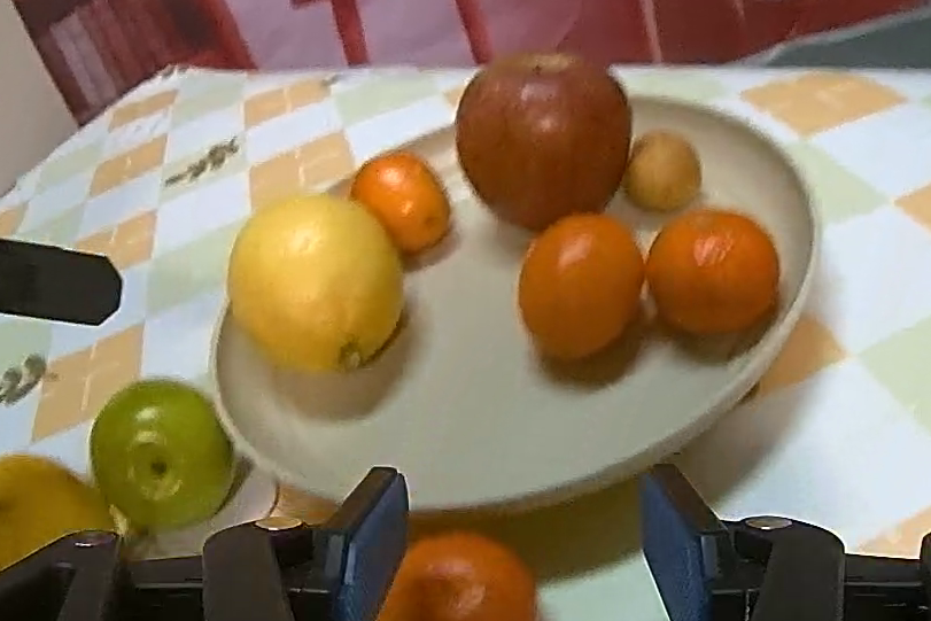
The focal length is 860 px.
If the lemon at (318, 276) is the target, which direction of camera turn would worsen the aim, right or left? right
Would swinging the camera right bring the lemon at (318, 276) closer to the middle of the image? no
The small brown fruit at (662, 172) would fall on which page of a book spread, left or right, if the image is printed as-is? right
To group a napkin with the mandarin at (713, 265), which side of the photo, right or left, should it be placed on? right
